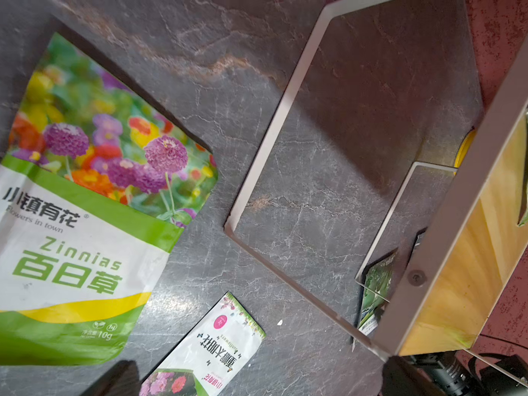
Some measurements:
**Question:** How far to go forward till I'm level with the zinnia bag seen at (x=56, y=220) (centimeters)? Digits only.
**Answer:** 7.3

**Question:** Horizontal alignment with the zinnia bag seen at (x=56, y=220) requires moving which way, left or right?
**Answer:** left

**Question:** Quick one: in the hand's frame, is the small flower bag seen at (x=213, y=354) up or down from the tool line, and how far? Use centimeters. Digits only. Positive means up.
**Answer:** -15.5

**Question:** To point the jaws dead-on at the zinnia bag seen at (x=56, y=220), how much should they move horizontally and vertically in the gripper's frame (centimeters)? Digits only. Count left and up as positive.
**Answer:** [11.9, 2.3]

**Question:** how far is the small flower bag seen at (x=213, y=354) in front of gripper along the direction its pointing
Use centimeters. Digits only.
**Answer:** 12.8

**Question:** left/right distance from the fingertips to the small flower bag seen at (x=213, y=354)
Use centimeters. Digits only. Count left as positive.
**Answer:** 5.0

